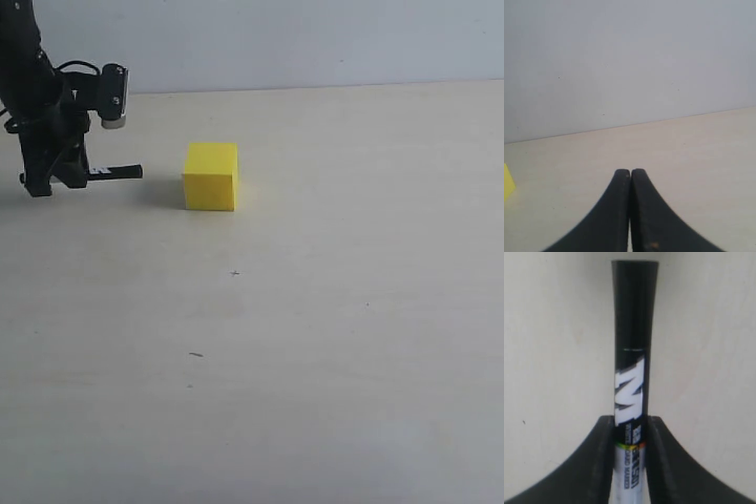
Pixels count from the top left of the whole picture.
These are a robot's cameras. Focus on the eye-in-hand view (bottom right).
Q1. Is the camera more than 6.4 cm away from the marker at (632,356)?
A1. yes

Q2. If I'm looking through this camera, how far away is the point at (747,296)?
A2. The point at (747,296) sits about 12.9 cm away.

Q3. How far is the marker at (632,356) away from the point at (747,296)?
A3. About 7.9 cm, straight-line.

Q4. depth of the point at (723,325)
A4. About 13.5 cm.

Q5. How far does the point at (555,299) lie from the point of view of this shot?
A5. Close to 14.8 cm.

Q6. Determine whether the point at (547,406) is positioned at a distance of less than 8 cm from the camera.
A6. no

